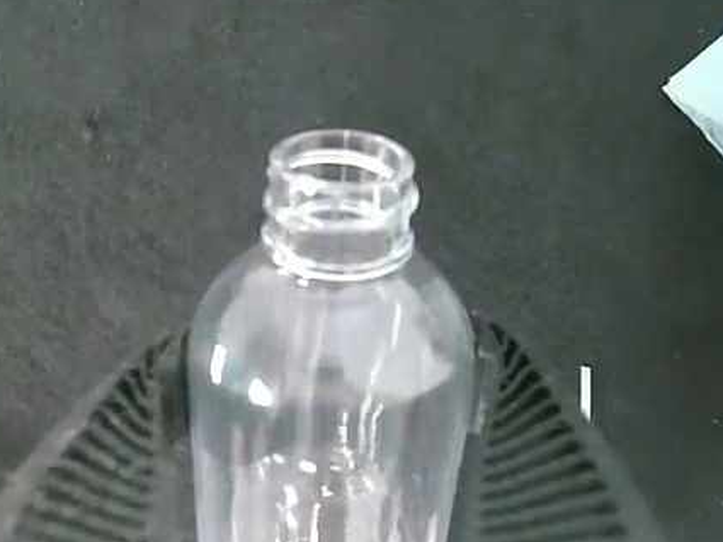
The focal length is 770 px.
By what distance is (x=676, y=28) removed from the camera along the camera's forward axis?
0.238m

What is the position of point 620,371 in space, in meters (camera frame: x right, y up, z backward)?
(0.084, -0.033, -0.255)

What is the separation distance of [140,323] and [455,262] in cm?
11.9

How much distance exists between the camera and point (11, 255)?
0.296 meters

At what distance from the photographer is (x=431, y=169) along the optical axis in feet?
0.849

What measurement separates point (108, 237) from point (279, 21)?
0.334 feet

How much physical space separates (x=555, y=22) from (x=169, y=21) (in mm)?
133

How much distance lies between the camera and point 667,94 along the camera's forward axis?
0.791 feet

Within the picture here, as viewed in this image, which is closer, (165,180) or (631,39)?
(631,39)

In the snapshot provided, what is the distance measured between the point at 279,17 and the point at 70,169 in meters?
0.097

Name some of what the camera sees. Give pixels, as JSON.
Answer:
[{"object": "uncapped bottle", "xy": [342, 233]}]

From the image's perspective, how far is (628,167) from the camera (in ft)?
0.808

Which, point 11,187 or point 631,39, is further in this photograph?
point 11,187

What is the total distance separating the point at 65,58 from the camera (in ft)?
0.922

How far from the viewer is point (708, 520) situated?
255 mm

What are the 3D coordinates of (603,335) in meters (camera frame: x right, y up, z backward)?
(0.079, -0.021, -0.254)

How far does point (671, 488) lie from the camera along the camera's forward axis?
25.6cm
